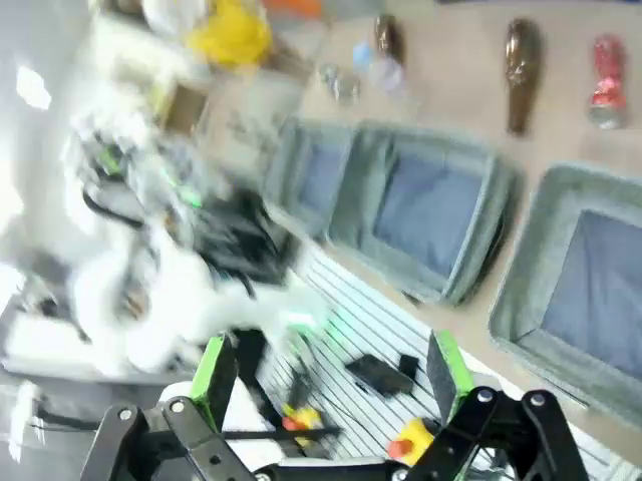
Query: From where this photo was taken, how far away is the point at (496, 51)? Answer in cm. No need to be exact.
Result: About 52cm
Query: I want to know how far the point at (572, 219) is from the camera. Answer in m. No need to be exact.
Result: About 0.38m
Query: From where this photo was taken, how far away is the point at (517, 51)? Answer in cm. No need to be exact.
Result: About 45cm
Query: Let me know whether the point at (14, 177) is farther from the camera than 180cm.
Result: Yes
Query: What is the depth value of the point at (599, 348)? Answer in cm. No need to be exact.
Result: About 32cm
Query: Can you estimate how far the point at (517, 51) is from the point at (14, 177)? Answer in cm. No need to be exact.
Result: About 427cm
